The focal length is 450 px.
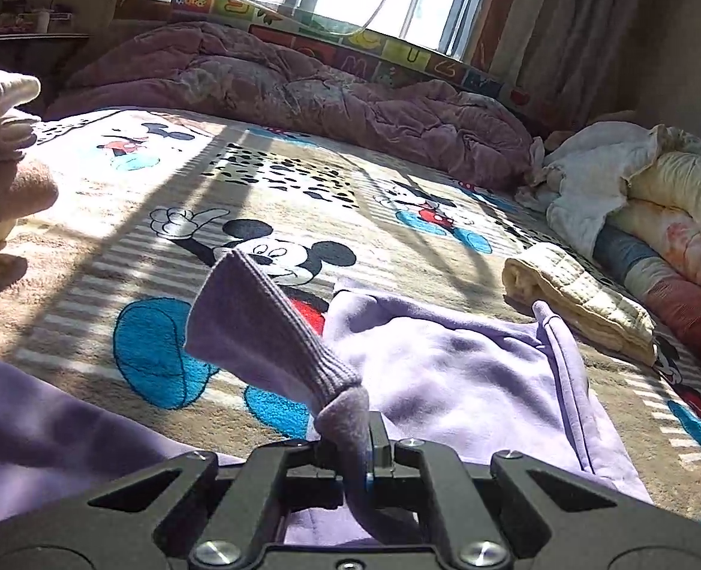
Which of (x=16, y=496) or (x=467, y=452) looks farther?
(x=467, y=452)

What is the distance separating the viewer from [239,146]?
91.3cm

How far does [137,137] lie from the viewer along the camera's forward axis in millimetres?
796

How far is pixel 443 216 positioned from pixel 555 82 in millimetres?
1260

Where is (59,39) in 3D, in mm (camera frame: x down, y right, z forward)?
(-981, -1124, 1273)

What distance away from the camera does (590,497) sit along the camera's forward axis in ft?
0.220

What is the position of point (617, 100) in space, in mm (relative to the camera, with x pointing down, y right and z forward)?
(-875, 1222, 1670)

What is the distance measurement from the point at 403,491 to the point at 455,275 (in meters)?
0.499

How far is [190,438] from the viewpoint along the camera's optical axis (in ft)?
0.747

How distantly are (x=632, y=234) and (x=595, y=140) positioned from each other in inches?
18.00

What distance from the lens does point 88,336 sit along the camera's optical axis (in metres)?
0.270

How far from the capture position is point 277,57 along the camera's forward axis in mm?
1418

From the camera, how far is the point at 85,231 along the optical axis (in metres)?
0.402

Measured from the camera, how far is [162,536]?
0.204ft

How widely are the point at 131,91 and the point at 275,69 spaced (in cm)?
49.0

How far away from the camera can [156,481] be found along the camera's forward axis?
7.8 centimetres

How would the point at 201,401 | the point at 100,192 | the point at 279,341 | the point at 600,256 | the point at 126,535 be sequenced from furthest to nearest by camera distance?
1. the point at 600,256
2. the point at 100,192
3. the point at 201,401
4. the point at 279,341
5. the point at 126,535

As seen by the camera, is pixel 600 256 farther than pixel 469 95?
No

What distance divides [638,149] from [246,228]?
976 millimetres

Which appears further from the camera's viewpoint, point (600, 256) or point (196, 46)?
point (196, 46)

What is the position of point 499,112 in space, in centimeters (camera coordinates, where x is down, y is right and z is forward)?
(-64.0, 54.0, 149.6)

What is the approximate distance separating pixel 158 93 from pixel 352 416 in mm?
1348

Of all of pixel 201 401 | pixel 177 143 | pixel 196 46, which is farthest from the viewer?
pixel 196 46
